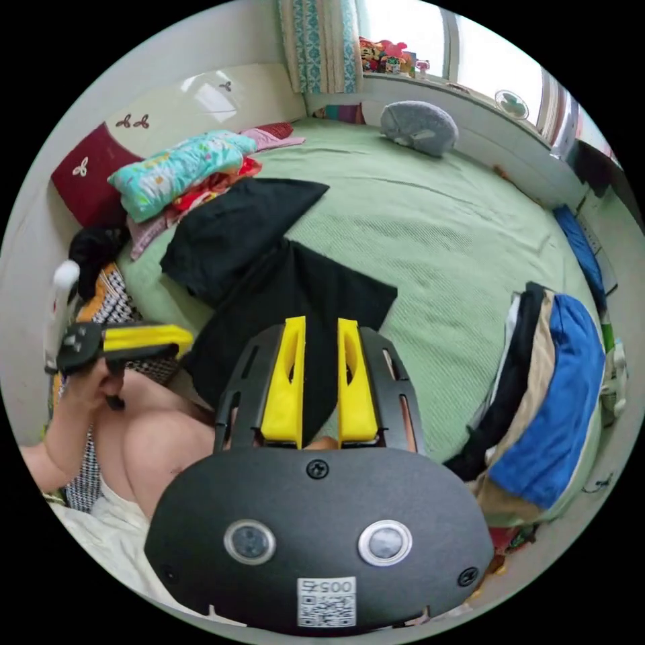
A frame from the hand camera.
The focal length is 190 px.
Q: How far is point <456, 400> from me, looking through this camera? Answer in a sentence.
A: From the lens, point <456, 400> is about 25 cm away.
Q: How far into the scene is point <358, 472>, counting from the camera? Answer in a sentence.
A: Looking through the camera, point <358, 472> is about 4 cm away.
Q: Point <305, 270> closer than point <292, 219>? Answer yes or no.
A: Yes
Q: Estimate the camera's range to point <244, 196>. Answer in a sentence.
A: The distance between the lens and point <244, 196> is 43 cm.
Q: Tell me the distance between the camera and point <416, 364>. Answer in a sentence.
A: In this image, the depth of point <416, 364> is roughly 28 cm.
